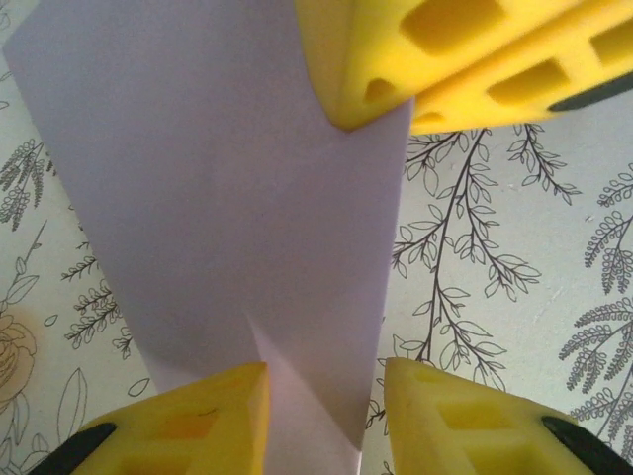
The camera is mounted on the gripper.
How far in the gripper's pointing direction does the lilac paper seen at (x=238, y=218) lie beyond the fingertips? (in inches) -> 1 in.
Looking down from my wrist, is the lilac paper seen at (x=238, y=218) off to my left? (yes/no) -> Yes.
